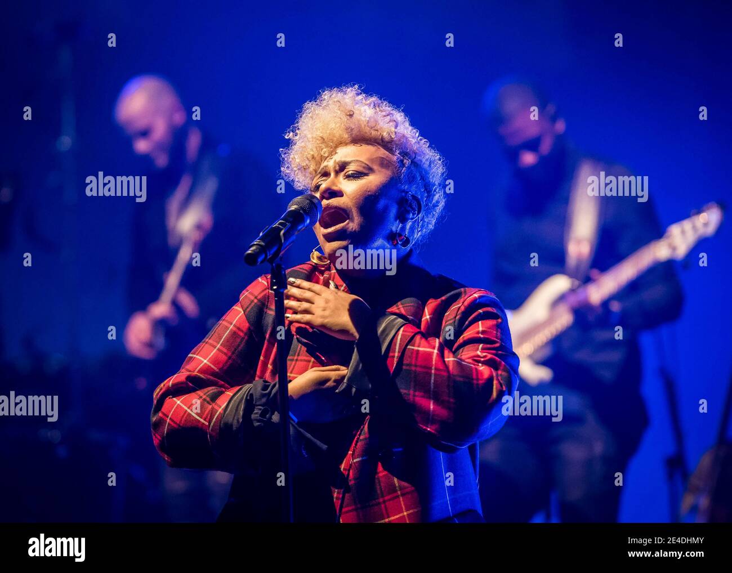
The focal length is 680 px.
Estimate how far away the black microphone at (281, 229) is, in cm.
169.2
